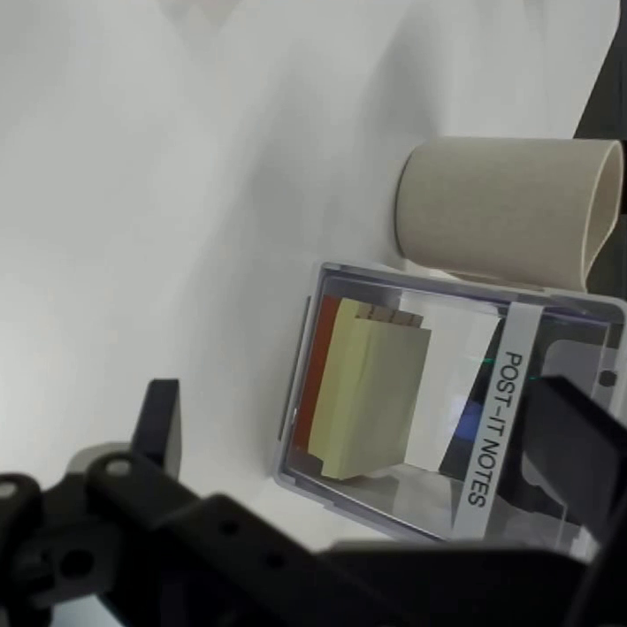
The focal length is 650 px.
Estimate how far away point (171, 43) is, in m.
0.218
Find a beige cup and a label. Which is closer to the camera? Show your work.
Beige cup: at (508, 201), depth ~ 33.1 cm
Label: at (520, 324), depth ~ 25.4 cm
Depths: 25.4 < 33.1
Answer: label
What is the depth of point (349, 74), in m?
0.310
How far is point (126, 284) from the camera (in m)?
0.224
